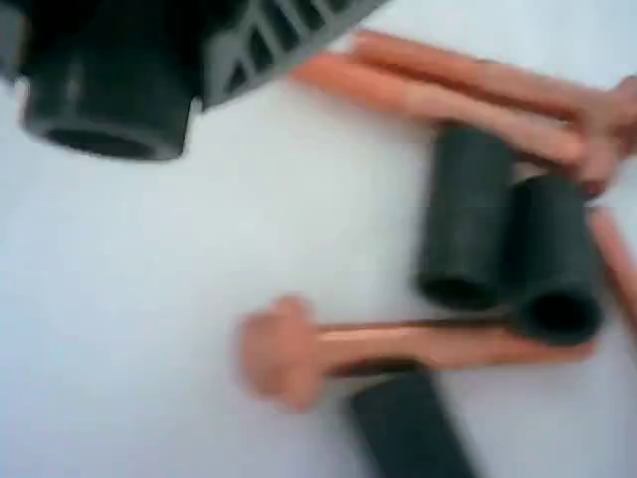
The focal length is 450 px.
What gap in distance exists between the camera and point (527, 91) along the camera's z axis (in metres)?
0.170

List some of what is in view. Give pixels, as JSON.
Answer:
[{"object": "black sleeve", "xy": [101, 90]}]

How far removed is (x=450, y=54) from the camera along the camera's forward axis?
17.2 cm

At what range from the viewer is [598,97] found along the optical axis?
6.54 inches

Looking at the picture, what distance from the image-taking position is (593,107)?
166 millimetres
